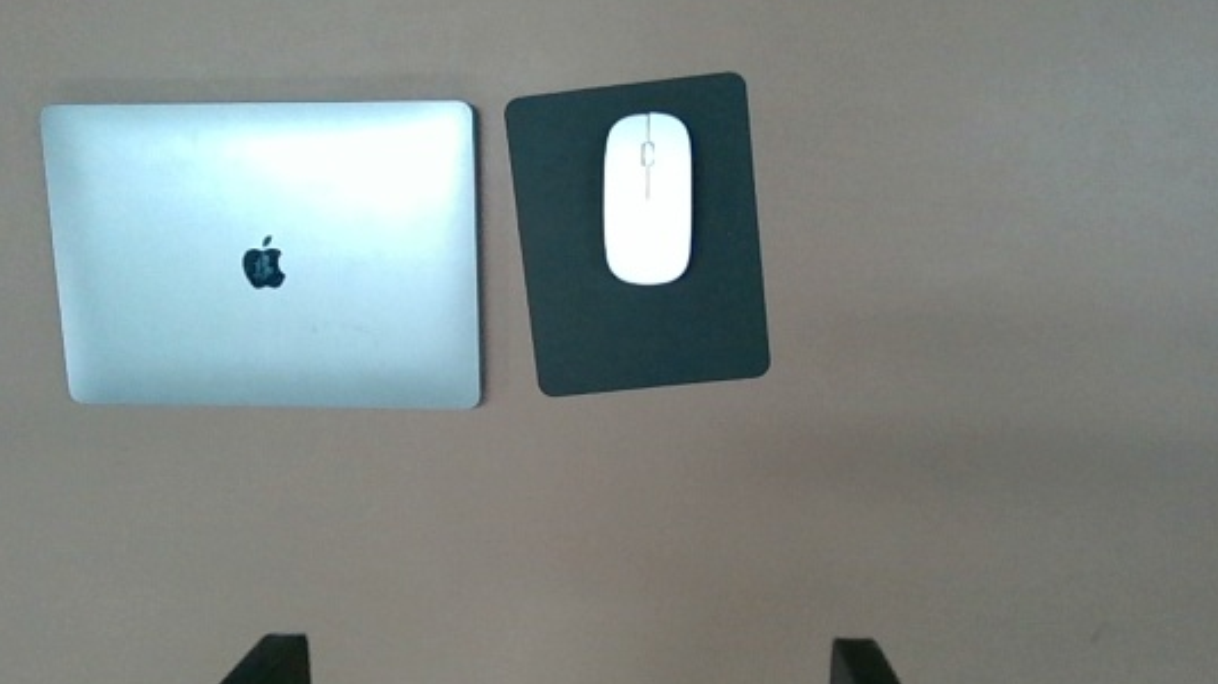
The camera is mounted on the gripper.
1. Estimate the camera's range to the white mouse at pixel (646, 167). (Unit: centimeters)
Looks like 58.4 centimeters.
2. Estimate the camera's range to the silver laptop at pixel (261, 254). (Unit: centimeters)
Looks like 61.6 centimeters.
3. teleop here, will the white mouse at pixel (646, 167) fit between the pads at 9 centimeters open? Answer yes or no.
Yes.
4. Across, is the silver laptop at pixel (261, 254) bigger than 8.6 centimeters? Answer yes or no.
Yes.
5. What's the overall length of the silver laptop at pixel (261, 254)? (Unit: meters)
Somewhere around 0.305 meters.
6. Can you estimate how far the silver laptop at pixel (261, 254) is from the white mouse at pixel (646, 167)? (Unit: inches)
~10.9 inches
